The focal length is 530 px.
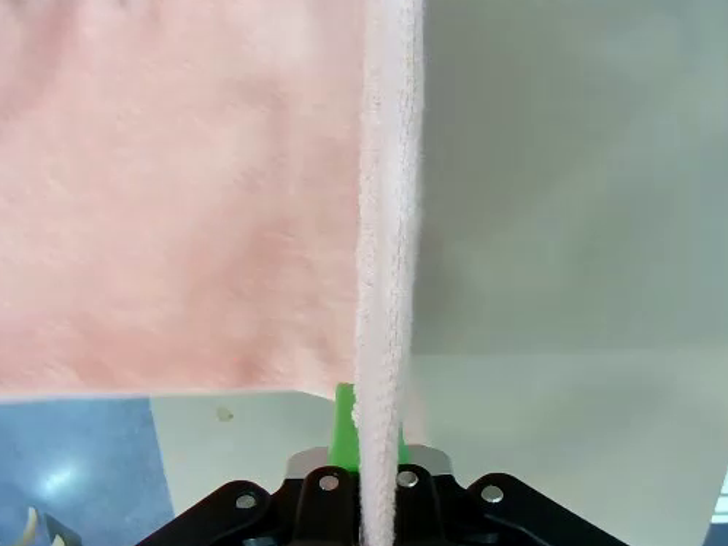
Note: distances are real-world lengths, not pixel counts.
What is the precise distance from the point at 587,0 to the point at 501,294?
0.793 feet

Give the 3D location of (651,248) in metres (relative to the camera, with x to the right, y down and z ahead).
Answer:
(0.221, -0.018, 0.366)

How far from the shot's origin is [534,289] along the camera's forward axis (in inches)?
15.81

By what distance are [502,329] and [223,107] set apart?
0.275 meters

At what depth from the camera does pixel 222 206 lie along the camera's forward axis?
0.371 m

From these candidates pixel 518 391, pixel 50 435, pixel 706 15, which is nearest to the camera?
pixel 706 15

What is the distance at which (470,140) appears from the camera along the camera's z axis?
39.3 centimetres

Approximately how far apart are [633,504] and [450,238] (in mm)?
298

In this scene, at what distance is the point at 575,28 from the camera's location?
348 millimetres

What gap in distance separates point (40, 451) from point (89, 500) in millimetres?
346

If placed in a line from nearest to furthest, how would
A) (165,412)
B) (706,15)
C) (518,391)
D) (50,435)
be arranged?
(706,15) → (518,391) → (165,412) → (50,435)

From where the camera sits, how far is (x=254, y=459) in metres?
0.526

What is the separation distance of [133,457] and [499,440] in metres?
1.855

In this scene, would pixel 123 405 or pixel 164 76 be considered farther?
pixel 123 405

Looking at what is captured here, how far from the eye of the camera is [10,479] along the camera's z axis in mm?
2295

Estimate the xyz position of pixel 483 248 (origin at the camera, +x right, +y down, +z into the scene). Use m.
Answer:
(0.094, -0.019, 0.408)

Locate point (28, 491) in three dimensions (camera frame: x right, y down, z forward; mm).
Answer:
(-1791, 1160, 2256)

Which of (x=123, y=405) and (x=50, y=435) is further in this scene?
(x=50, y=435)

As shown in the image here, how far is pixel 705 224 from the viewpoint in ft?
1.141

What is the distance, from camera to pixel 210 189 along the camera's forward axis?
0.369 metres

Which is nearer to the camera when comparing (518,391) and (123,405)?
(518,391)

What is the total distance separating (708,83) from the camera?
324 millimetres

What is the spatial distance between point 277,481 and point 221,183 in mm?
323
